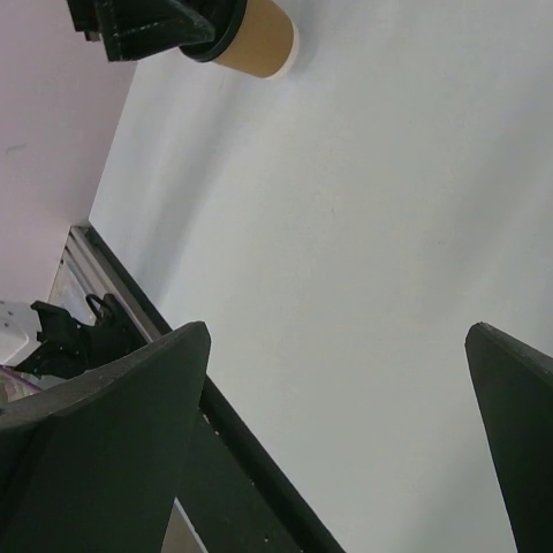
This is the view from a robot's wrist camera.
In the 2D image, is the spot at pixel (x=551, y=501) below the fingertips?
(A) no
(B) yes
B
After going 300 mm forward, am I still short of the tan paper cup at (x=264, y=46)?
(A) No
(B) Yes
B
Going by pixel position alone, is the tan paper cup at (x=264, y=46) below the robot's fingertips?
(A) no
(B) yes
A
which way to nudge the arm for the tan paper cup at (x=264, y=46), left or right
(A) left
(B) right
A
